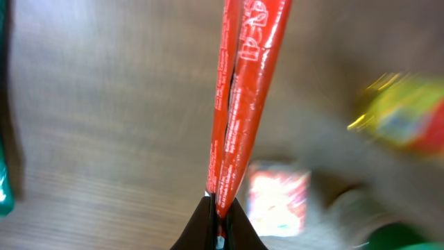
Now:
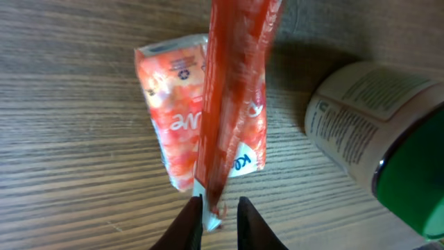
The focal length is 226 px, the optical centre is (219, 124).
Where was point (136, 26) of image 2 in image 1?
[256, 151]
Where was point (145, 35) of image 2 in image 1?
[258, 155]
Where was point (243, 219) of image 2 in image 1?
on the gripper
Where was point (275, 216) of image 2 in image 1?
out of view
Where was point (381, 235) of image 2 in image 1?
out of view
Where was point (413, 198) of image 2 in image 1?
out of view
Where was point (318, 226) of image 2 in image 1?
out of view
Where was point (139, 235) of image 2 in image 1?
out of view
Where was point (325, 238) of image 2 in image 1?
out of view
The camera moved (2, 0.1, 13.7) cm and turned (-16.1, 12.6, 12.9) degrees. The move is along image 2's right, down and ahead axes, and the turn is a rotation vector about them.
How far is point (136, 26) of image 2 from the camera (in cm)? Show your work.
Match in image 1: (256, 151)
Lens distortion: small
With the camera's turn undone = (256, 151) rotated by (16.1, -12.6, -12.9) degrees = (204, 84)
Disparity in x = 204 - 136 = 68 px
Pixels from centre = 204 - 219 = -15 px
Depth = (focal length * move right - pixels from centre * move ahead) / disparity = (226 * 2 - (-15) * 13.7) / 68 = (452 - (-205.5)) / 68 = 657.5 / 68 = 9.7 cm
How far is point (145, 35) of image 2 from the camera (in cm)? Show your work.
Match in image 1: (258, 155)
Lens distortion: small
With the camera's turn undone = (258, 155) rotated by (16.1, -12.6, -12.9) degrees = (207, 88)
Disparity in x = 207 - 145 = 62 px
Pixels from centre = 207 - 219 = -12 px
Depth = (focal length * move right - pixels from centre * move ahead) / disparity = (226 * 2 - (-12) * 13.7) / 62 = (452 - (-164.4)) / 62 = 616.4 / 62 = 9.9 cm
